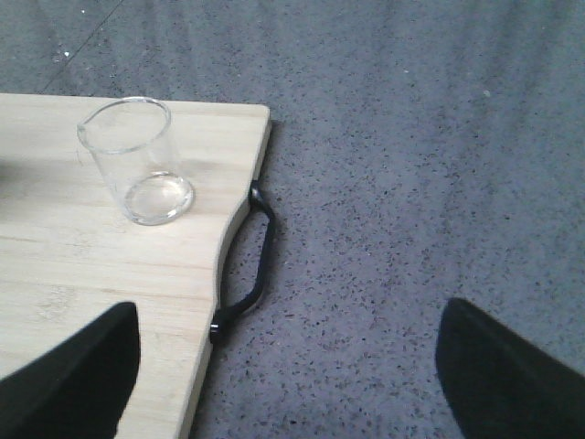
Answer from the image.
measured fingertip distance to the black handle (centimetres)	11.9
